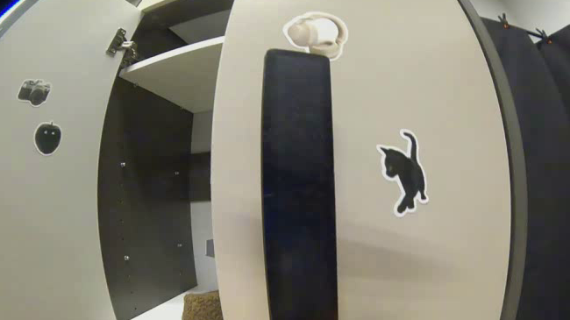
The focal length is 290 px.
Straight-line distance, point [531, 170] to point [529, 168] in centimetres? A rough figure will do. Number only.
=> 1
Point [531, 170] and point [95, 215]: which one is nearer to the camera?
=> point [95, 215]
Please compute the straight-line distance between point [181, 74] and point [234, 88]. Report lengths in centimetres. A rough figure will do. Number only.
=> 36
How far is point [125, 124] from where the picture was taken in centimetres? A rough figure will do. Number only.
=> 42
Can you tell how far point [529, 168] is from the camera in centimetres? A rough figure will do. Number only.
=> 49
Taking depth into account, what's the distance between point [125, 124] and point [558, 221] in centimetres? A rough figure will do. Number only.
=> 96
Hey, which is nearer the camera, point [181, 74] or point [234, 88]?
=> point [234, 88]
